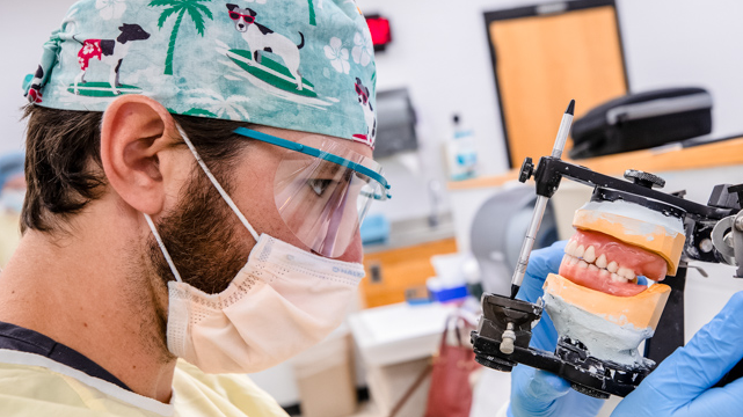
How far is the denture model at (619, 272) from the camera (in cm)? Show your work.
Endpoints: (650, 208), (590, 354)
Real size: about 20.3 cm
Size in the image = sqrt((650 - 590)^2 + (354 - 208)^2) = 158 px
Focal length: about 610 px
Distance = focal length * real size / size in the image = 610 * 20.3 / 158 = 78.4 cm
